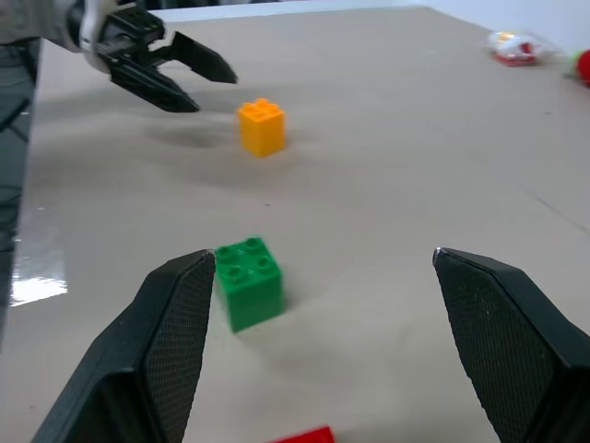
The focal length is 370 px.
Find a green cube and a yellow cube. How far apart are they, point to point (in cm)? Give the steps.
Green cube: pixel (249, 279), depth ≈ 18.3 cm
Yellow cube: pixel (261, 119), depth ≈ 31.1 cm
Gap across the image ≈ 11.5 cm
Depth gap = 31.1 - 18.3 = 12.8 cm
Total distance = √(gap across the image² + depth gap²) = √(11.5² + 12.8²) = 17.2 cm
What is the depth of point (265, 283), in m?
0.184
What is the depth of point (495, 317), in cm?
7.2
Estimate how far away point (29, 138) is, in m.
0.346
